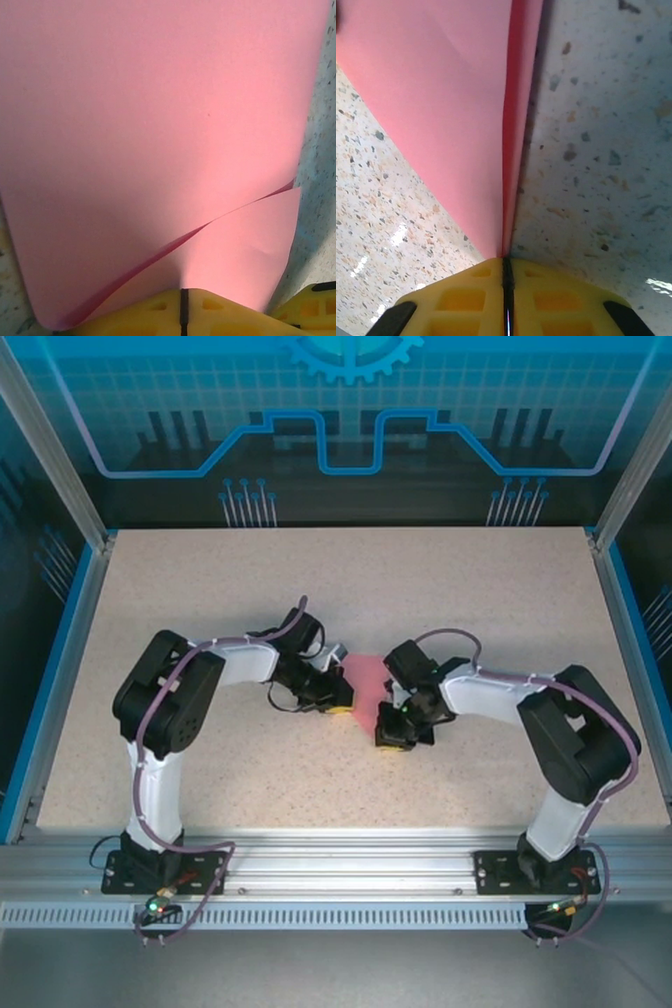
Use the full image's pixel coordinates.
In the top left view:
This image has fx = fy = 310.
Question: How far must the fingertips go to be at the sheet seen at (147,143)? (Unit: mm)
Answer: ~53 millimeters

